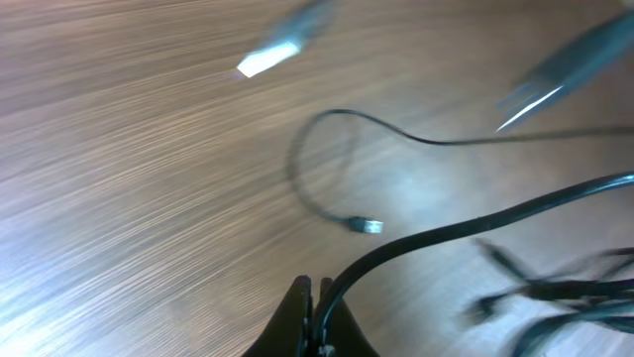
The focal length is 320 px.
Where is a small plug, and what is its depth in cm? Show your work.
Pixel: (362, 224)
Opposite edges: (346, 222), (382, 228)
Size in the image = √((382 − 346)² + (228 − 222)²) = 36 px
True size ≈ 4.0 cm
Distance from the camera = focal length × true size / size in the image = 320 × 4.0 / 36 = 35.6 cm
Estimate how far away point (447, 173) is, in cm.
38.9
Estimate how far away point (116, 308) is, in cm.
24.1
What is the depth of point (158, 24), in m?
0.297
